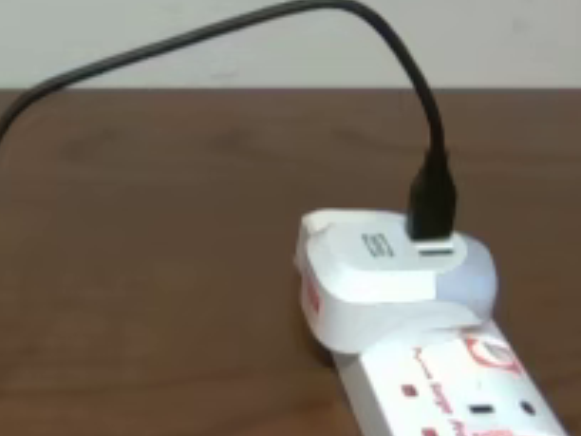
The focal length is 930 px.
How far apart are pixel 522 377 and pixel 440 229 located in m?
0.062

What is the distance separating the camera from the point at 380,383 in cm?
34.1

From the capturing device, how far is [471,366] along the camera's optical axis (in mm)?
350

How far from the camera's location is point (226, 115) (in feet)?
1.923

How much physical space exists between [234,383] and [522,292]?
154 millimetres

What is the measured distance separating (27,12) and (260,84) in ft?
0.539

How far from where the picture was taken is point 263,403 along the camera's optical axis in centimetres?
36.0

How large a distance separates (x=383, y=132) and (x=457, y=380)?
26.6 centimetres

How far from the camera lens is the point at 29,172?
50.0 cm

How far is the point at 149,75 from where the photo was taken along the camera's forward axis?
2.033 feet

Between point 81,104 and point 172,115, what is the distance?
6.1cm

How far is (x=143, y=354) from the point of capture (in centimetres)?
37.6

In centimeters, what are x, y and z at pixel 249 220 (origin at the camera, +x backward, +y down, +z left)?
(-47.9, 0.2, 2.3)

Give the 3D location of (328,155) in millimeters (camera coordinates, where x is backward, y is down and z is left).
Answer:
(-550, -36, -20)

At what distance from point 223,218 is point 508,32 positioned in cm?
28.5

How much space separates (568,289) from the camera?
0.456 m

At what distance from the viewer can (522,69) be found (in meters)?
0.677

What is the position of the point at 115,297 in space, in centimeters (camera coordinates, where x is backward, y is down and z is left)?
(-40.7, 3.6, 7.9)
